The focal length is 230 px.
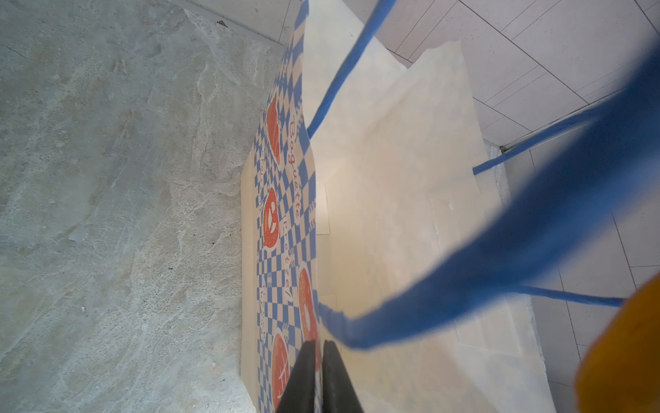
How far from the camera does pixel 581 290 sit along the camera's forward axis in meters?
0.61

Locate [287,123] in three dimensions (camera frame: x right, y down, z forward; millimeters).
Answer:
(-20, -52, 136)

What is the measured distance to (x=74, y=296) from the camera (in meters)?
0.25

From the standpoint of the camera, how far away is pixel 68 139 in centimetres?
28.2

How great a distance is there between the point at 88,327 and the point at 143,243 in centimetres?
9.6

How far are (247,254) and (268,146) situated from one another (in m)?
0.16

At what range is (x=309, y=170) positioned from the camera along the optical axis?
10.9 cm

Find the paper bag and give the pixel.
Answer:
[375, 179]

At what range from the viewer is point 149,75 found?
34.0 cm

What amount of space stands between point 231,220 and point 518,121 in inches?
32.71

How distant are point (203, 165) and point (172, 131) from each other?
6.1 centimetres

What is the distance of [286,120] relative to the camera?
13.8cm

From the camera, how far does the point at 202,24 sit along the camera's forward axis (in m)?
0.40

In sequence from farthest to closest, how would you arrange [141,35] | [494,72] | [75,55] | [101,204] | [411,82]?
[494,72], [141,35], [75,55], [101,204], [411,82]

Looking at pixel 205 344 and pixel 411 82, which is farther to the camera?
pixel 205 344

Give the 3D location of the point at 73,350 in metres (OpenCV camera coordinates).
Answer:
(-0.263, 0.132, 0.243)

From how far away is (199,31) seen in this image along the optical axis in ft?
1.28

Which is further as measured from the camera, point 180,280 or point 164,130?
point 164,130
